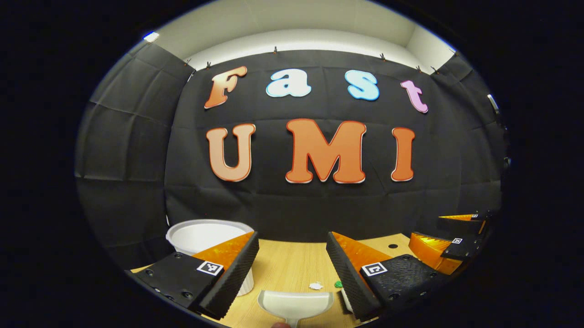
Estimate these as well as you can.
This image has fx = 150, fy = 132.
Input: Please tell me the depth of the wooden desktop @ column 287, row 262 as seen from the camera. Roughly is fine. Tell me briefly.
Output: About 42 cm from the camera.
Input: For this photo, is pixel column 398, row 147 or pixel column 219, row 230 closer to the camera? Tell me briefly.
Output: It looks like pixel column 219, row 230 is nearer.
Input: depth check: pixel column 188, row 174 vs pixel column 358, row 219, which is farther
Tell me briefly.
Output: Pixel column 188, row 174 sits farther back.
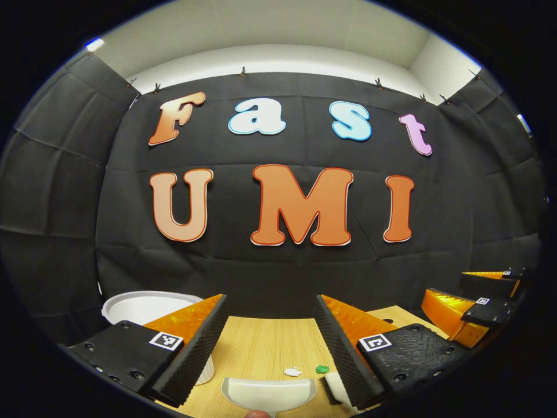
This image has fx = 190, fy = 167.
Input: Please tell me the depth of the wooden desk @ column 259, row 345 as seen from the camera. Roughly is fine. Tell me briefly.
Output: About 38 cm from the camera.
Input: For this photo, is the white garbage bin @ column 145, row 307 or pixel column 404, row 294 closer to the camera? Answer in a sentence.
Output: It looks like the white garbage bin @ column 145, row 307 is nearer.
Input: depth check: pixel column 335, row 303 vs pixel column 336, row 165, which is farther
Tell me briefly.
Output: Pixel column 336, row 165 sits farther back.
